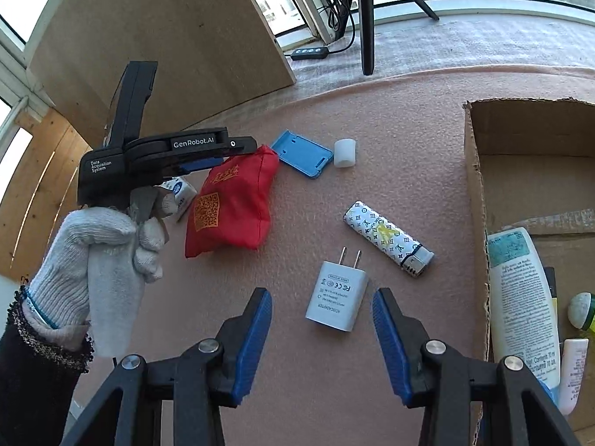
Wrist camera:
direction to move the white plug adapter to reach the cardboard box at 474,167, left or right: right
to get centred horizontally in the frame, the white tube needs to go left.
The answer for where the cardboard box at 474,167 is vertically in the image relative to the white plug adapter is up.
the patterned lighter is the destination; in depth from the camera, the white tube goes farther
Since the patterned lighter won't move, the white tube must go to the left in the image to meet it.
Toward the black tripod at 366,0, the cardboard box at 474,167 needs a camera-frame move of 3.9cm to the left, 24.6cm up and 10.0cm forward.
